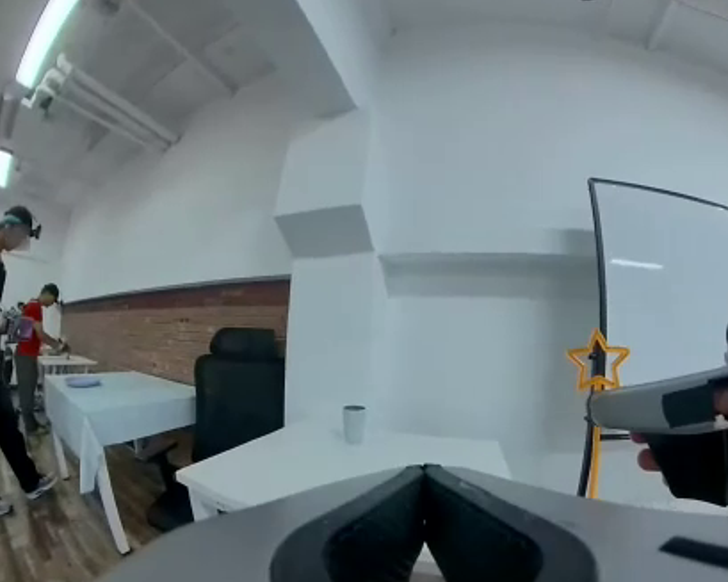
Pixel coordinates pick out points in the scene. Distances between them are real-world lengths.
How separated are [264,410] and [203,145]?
2005 millimetres

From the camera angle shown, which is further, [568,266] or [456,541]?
[568,266]

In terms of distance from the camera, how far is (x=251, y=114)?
5.847 feet

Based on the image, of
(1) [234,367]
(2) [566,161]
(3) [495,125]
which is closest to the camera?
(2) [566,161]

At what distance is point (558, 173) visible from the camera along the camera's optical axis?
935 millimetres

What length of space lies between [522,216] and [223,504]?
52.12 inches

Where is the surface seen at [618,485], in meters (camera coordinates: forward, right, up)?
(0.644, 1.092, -0.818)

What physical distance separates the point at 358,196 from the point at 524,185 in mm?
671

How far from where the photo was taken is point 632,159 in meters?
0.821

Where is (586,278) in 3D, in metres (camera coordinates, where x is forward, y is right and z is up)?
(0.923, 0.942, 0.092)

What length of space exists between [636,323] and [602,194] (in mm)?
461

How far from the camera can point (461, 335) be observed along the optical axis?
3.528 ft

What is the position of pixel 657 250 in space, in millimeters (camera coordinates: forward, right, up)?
(596, 973, 196)

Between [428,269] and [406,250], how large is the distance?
6.69 inches

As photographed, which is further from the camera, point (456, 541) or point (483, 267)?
point (483, 267)

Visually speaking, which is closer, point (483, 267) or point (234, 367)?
point (483, 267)

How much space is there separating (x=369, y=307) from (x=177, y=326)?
1595 millimetres

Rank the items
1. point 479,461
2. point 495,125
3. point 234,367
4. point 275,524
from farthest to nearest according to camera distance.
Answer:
point 234,367 > point 495,125 > point 479,461 > point 275,524

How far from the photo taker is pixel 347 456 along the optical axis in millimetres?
701

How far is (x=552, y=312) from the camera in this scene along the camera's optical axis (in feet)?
3.121

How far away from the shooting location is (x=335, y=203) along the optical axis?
3.434 ft

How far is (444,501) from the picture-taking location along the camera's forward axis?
0.249 ft

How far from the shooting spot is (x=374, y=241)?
3.614 ft
